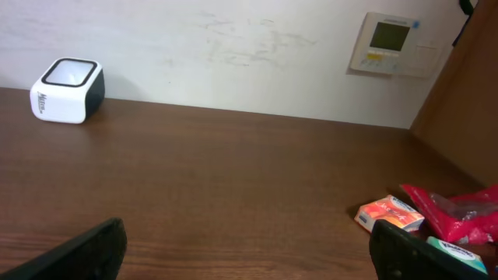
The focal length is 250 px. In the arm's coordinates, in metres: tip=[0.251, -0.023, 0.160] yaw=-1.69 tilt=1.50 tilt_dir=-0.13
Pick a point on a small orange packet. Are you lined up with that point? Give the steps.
Small orange packet: pixel (387, 209)
Spot straight below the gripper: below the picture
Offset right in the picture ≈ 0.220 m
Offset up in the picture ≈ 0.197 m
Picture right, in the arm's axes = (cos(yaw), sin(yaw)) = (cos(-1.69), sin(-1.69)) = (-0.119, -0.993)
Picture up, in the arm's axes = (-sin(yaw), cos(yaw)) = (0.993, -0.119)
Move = offset right * picture right + offset up * picture up = 0.220 * (-0.119, -0.993) + 0.197 * (0.993, -0.119) = (0.169, -0.242) m
Target = tip + move = (0.251, -0.023) + (0.169, -0.242) = (0.420, -0.265) m
Distance to move = sqrt(0.169^2 + (-0.242)^2) = 0.295 m
Lined up (within 0.02 m)? 0.295 >= 0.02, so no
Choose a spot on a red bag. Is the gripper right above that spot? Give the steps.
Red bag: pixel (462, 216)
Spot straight below the gripper: below the picture
Offset right in the picture ≈ 0.313 m
Offset up in the picture ≈ 0.182 m
Picture right, in the arm's axes = (cos(yaw), sin(yaw)) = (cos(-1.69), sin(-1.69)) = (-0.119, -0.993)
Picture up, in the arm's axes = (-sin(yaw), cos(yaw)) = (0.993, -0.119)
Move = offset right * picture right + offset up * picture up = 0.313 * (-0.119, -0.993) + 0.182 * (0.993, -0.119) = (0.143, -0.332) m
Target = tip + move = (0.251, -0.023) + (0.143, -0.332) = (0.394, -0.355) m
Distance to move = sqrt(0.143^2 + (-0.332)^2) = 0.361 m
Lined up (within 0.02 m)? 0.361 >= 0.02, so no
